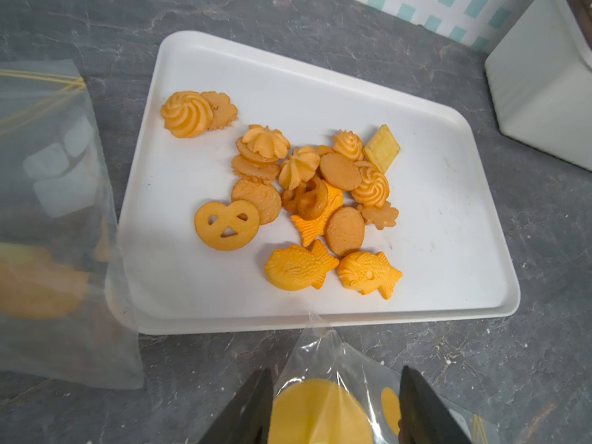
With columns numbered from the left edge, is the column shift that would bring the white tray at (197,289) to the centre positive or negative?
positive
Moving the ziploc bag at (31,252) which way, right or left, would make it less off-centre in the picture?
right
